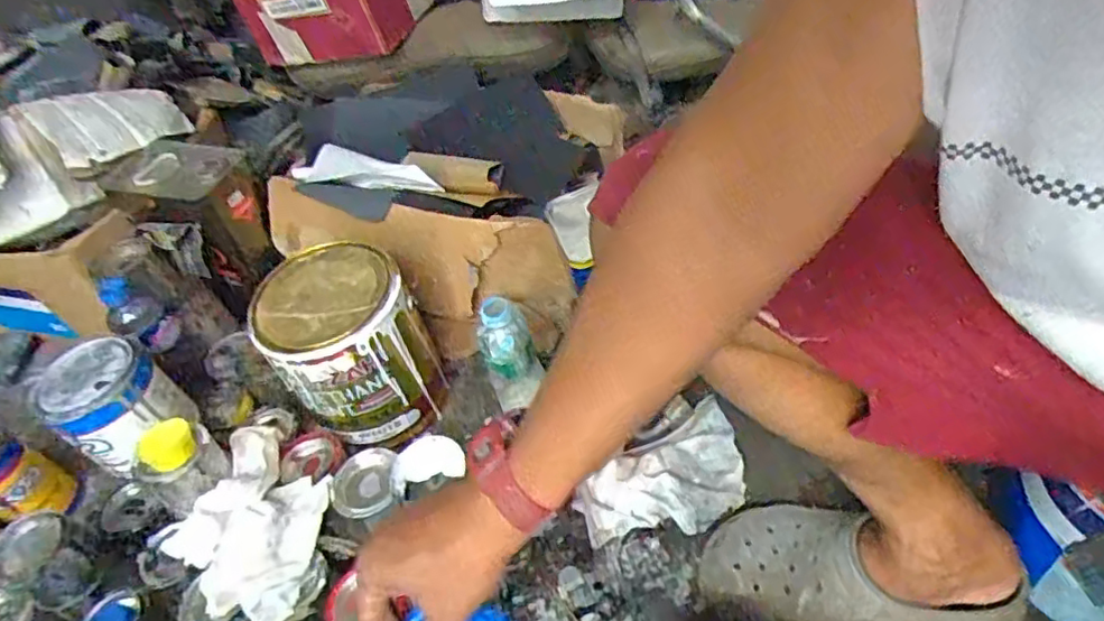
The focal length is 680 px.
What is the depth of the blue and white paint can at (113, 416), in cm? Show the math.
Opposite edges: (36, 377), (131, 477)
Actual span ≈ 14.7 cm
Apparent span = √((131 − 36)² + (477 − 377)²) = 138 px
Distance from the camera = focal length × actual span / apparent span = 680 × 14.7 / 138 = 72.4 cm
